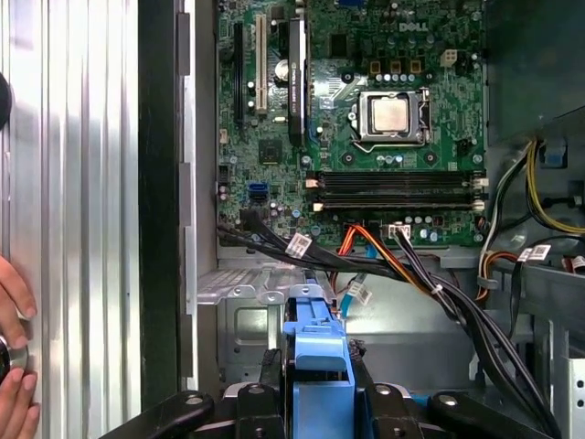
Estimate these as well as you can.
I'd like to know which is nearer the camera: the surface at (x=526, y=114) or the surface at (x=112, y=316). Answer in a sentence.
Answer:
Of the surface at (x=112, y=316) and the surface at (x=526, y=114), the one nearer the lens is the surface at (x=526, y=114).
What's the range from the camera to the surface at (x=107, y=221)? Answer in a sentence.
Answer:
The surface at (x=107, y=221) lies at roughly 35.4 centimetres from the camera.
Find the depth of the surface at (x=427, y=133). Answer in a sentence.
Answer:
The estimated depth of the surface at (x=427, y=133) from the camera is 32.9 centimetres.
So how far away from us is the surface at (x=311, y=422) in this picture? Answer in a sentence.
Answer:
The surface at (x=311, y=422) lies at roughly 11.6 centimetres from the camera.
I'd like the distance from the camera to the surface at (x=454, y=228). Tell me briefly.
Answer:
The camera depth at the surface at (x=454, y=228) is 33.1 centimetres.
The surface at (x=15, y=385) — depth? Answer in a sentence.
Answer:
Relative to the camera, the surface at (x=15, y=385) sits at a depth of 33.6 centimetres.
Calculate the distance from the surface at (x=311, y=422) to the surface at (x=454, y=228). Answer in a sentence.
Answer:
From the surface at (x=311, y=422) to the surface at (x=454, y=228) it is 26.5 centimetres.
